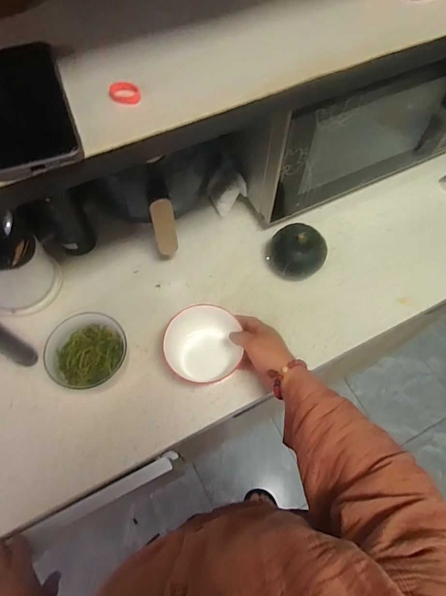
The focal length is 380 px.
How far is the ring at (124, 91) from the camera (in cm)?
35.9
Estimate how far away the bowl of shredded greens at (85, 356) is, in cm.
56.0
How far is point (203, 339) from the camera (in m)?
0.536
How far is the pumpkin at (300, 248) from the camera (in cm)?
64.2
